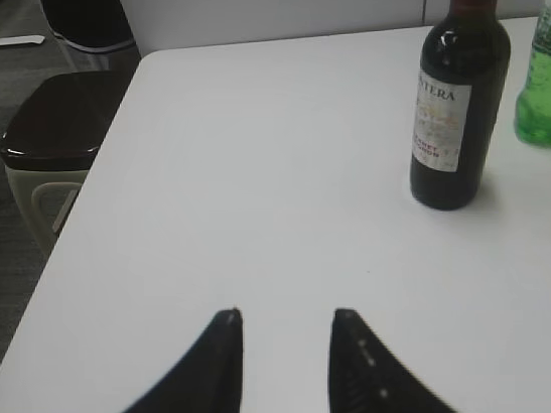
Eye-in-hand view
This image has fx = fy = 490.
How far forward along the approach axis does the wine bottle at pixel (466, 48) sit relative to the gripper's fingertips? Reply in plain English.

In the gripper's forward direction, the gap from the tips to the wine bottle at pixel (466, 48) measures 0.268 m.

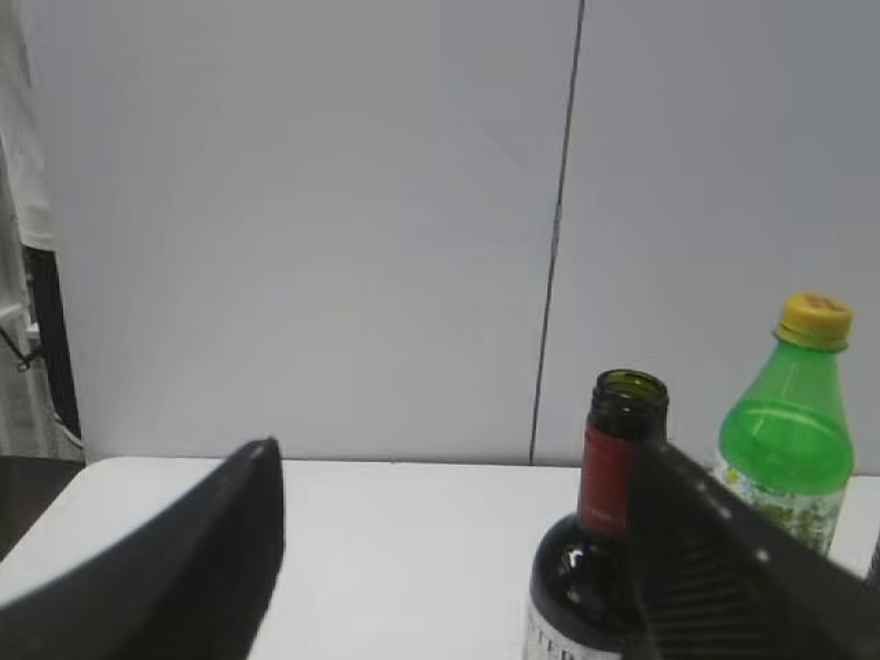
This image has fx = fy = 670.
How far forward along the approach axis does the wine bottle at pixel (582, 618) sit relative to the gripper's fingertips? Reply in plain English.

In the gripper's forward direction, the gap from the tips to the wine bottle at pixel (582, 618) measures 0.108 m.

